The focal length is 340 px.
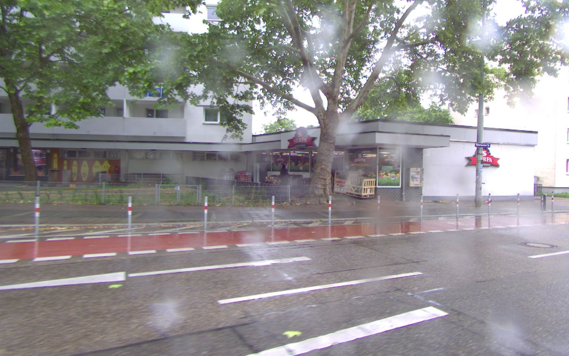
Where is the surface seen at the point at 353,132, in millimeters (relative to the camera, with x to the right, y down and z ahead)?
(3547, -2237, 17608)

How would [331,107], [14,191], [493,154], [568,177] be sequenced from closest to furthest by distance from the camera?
[331,107], [14,191], [493,154], [568,177]

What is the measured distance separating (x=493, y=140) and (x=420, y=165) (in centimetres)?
612

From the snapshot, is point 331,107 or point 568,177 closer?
point 331,107

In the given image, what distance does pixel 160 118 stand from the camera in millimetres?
28100

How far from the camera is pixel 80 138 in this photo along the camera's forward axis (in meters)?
26.5

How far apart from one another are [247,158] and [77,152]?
13.9 meters

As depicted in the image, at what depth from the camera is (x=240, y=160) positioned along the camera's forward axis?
28849 millimetres

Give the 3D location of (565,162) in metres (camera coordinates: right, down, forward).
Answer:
(26.92, -1.37, 32.45)

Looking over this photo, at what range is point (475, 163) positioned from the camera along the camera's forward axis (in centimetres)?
1787

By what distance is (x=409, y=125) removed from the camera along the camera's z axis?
63.9 feet

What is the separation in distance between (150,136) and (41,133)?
8.54 metres

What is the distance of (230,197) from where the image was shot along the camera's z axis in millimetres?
15039

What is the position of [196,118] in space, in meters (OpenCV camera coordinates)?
(-7.24, -4.75, 28.58)

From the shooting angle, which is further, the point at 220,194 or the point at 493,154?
the point at 493,154

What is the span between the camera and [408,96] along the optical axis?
61.8 feet

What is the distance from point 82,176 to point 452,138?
27660mm

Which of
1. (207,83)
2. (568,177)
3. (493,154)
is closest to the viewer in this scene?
(207,83)

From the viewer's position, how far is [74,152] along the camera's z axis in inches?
1120

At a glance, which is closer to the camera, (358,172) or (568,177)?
(358,172)

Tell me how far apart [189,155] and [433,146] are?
18737 mm

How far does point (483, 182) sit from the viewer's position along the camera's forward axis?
21.5 meters

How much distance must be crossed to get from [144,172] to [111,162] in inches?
113
